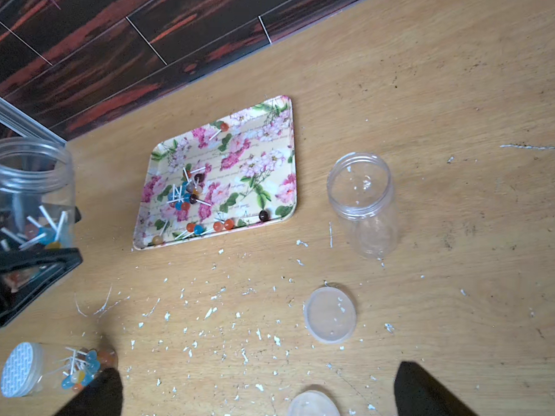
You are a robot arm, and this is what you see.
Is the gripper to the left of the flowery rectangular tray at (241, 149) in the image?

No.

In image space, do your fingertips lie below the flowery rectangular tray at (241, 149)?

Yes.

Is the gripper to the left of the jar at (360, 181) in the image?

Yes.

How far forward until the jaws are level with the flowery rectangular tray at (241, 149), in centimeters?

40 centimeters.

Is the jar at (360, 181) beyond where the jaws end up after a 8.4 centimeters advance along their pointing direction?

Yes.

